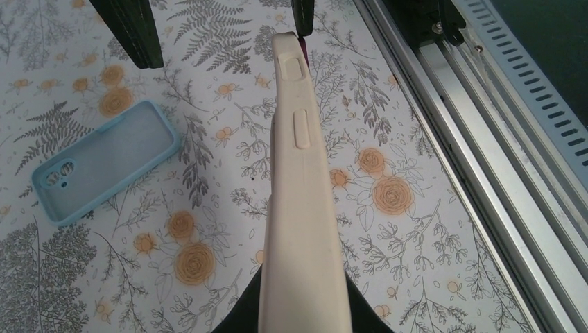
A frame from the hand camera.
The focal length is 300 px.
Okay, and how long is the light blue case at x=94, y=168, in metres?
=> 0.154 m.
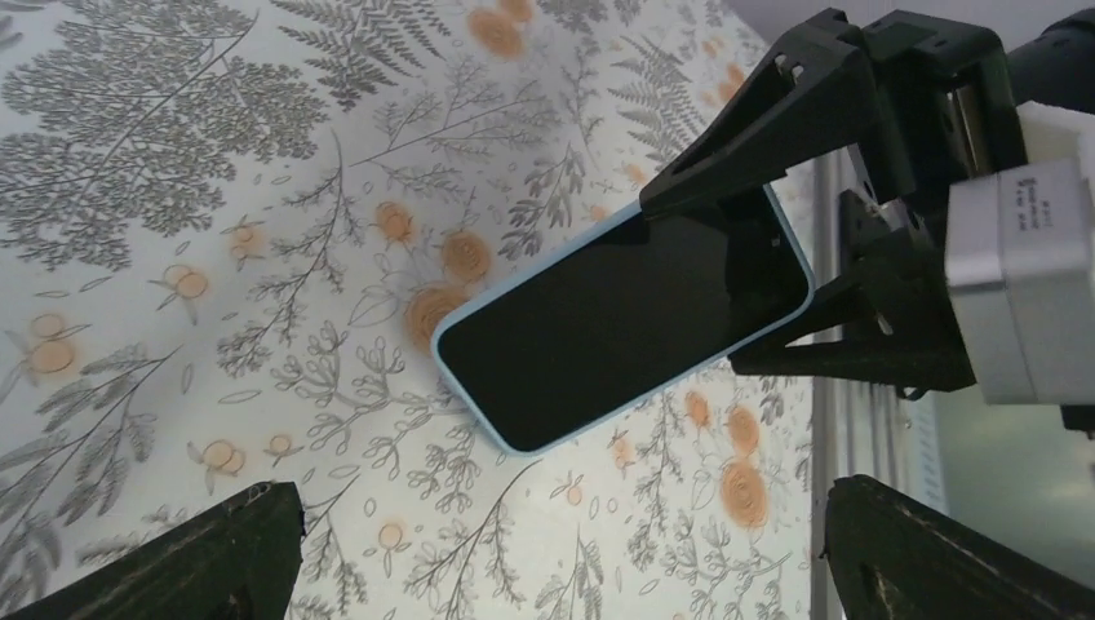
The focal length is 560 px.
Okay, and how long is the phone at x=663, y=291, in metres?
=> 0.148 m.
